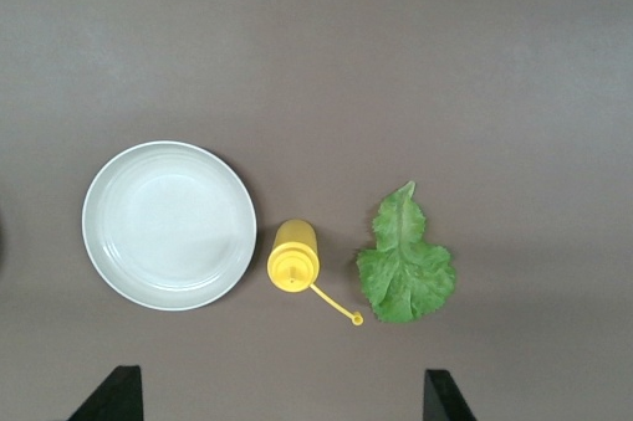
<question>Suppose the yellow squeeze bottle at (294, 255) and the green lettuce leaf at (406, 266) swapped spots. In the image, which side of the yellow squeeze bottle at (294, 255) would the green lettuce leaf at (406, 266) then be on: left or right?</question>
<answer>Left.</answer>
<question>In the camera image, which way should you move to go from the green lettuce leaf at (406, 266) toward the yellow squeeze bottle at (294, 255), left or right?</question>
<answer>Left.</answer>
